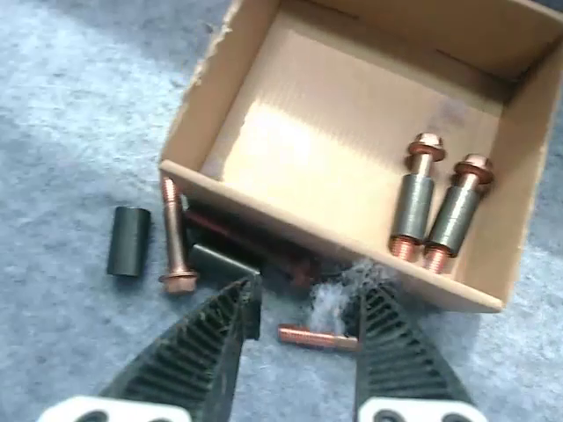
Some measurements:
The camera sees the copper bolt located at (317, 336) at a depth of 19.5cm.
In the depth comparison of the round dark sleeve located at (128, 240) and the cardboard box located at (299, 132), the closer one is the round dark sleeve.
As the crow flies, the copper bolt located at (317, 336) to the cardboard box located at (299, 132) is 11.2cm.
The distance separating the flat dark sleeve located at (221, 262) and the long bolt located at (173, 238) is roughly 2.8cm.
